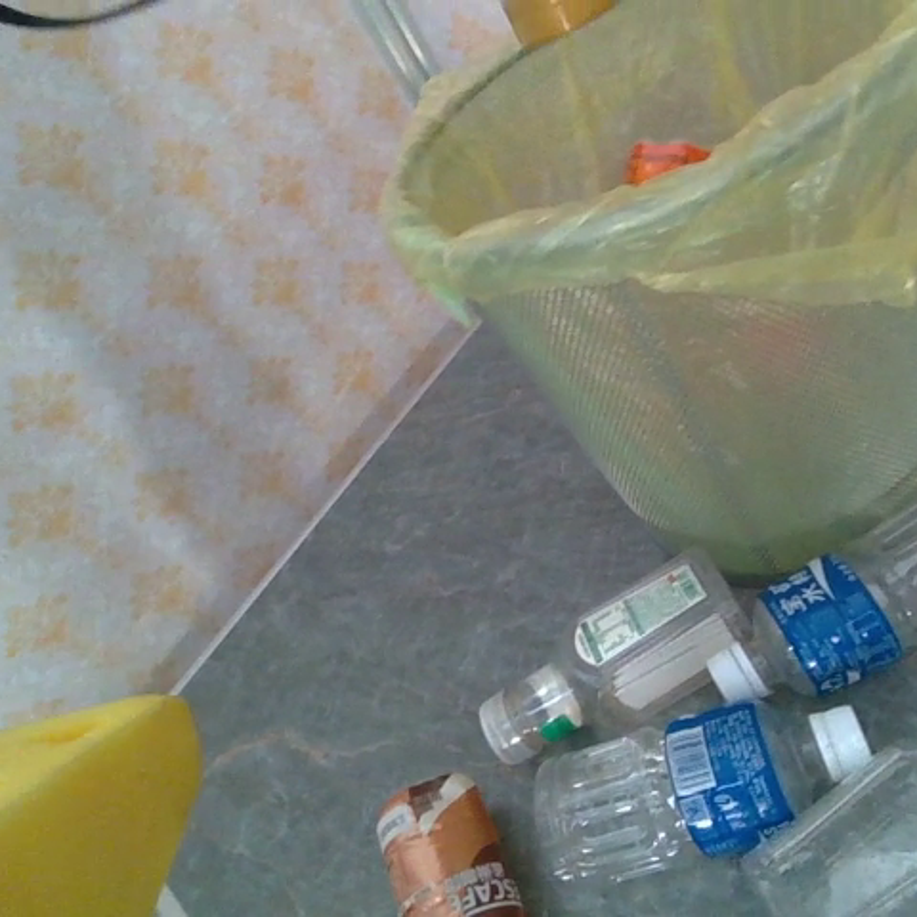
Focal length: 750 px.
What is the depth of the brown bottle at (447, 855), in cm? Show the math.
Real size ≈ 5.8 cm
Edges: (389, 872), (499, 841)
Size in the image = √((499 - 389)² + (872 - 841)²) = 114 px
Depth = focal length · real size / size in the image = 750 · 5.8 / 114 = 38.2 cm
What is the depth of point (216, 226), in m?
0.666
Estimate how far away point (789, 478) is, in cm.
37.0
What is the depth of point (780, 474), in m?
0.369
